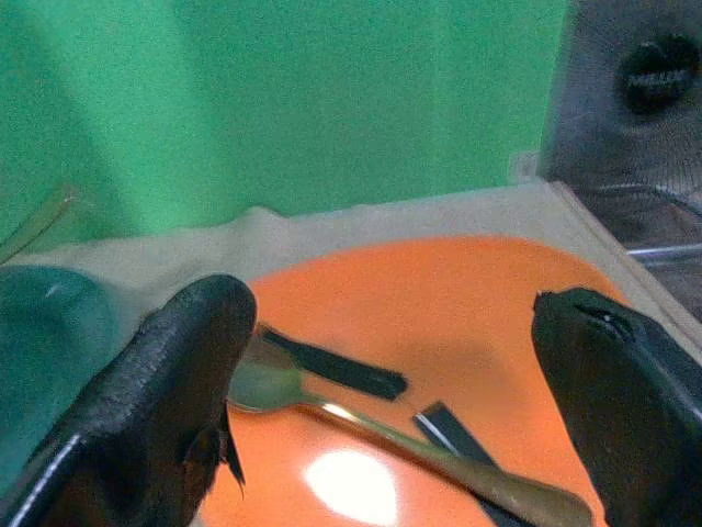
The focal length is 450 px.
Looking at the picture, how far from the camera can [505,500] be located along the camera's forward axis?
169mm

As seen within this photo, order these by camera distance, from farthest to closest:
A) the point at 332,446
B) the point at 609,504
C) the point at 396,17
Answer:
the point at 396,17, the point at 332,446, the point at 609,504

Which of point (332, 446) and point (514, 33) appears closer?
point (332, 446)

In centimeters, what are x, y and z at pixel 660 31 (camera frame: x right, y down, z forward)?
(34.8, -26.3, 50.5)

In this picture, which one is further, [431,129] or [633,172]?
[633,172]

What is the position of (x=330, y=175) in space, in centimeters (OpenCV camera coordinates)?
(-1.8, -6.5, 33.5)

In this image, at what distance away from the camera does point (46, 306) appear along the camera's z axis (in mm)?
263

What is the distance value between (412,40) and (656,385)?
0.274 meters

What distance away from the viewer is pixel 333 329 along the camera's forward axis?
0.819 feet

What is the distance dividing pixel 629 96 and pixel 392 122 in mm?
401

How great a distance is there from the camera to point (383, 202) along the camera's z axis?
350 millimetres

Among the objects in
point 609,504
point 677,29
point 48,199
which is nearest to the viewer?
point 609,504

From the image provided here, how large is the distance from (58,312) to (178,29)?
18.5 cm

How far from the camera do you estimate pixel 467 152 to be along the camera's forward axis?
1.090 feet

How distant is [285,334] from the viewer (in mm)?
249

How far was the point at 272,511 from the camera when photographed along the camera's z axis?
0.175 meters

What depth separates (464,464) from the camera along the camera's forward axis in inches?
7.18

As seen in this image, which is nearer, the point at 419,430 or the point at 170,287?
the point at 419,430

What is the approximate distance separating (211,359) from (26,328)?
25.0cm

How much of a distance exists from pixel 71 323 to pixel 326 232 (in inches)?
6.63

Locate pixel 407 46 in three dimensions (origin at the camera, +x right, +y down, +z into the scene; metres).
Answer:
(0.034, -0.139, 0.287)

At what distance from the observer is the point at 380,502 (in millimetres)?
177

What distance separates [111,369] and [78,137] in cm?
30.5
